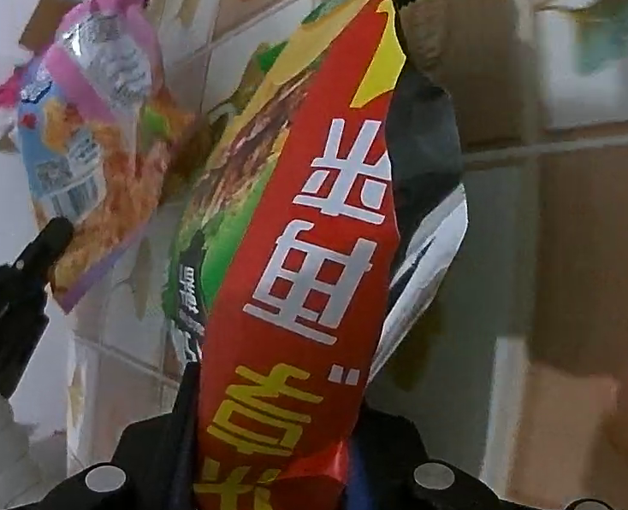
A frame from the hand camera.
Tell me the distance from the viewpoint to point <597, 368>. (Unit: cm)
about 12.0 cm
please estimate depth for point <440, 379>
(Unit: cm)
about 15.6 cm
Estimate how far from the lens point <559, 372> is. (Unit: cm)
about 12.8 cm
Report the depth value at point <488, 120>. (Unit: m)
about 0.154 m
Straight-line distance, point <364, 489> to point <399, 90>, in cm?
about 7.0 cm
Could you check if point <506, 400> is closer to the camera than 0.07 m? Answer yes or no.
no
